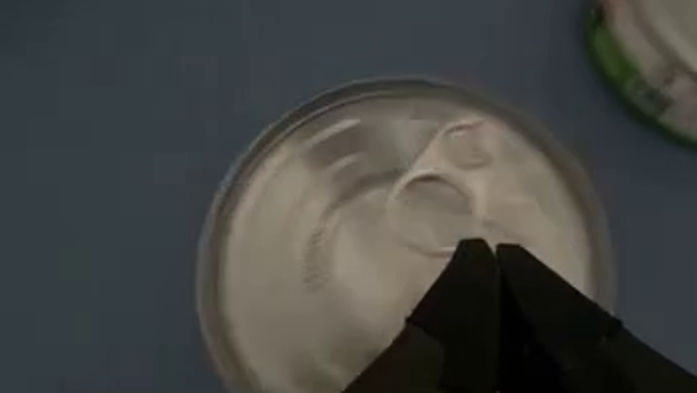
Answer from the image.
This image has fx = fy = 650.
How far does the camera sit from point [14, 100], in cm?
17.9 cm
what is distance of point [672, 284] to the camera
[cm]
16.5 cm
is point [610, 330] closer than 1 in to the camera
no
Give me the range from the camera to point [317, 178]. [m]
0.141 m
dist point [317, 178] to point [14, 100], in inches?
3.6 in
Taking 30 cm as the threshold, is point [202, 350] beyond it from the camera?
no
